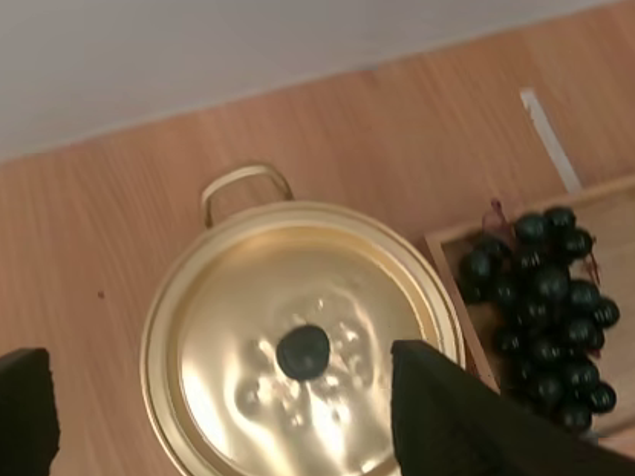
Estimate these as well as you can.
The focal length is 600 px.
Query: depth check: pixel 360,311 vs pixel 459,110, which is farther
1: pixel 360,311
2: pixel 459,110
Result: 2: pixel 459,110
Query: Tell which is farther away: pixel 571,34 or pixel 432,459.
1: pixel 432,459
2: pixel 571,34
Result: 2: pixel 571,34
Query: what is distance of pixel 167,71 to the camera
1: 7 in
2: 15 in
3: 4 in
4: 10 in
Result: 2: 15 in
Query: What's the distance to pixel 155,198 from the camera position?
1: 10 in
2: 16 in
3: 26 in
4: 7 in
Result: 2: 16 in
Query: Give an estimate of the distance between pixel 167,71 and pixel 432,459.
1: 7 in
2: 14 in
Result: 2: 14 in
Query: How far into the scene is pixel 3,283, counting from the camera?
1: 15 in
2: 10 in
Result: 1: 15 in
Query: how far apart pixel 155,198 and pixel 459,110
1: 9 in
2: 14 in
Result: 1: 9 in
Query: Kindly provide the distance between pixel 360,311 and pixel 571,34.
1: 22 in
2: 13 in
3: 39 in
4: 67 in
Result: 2: 13 in
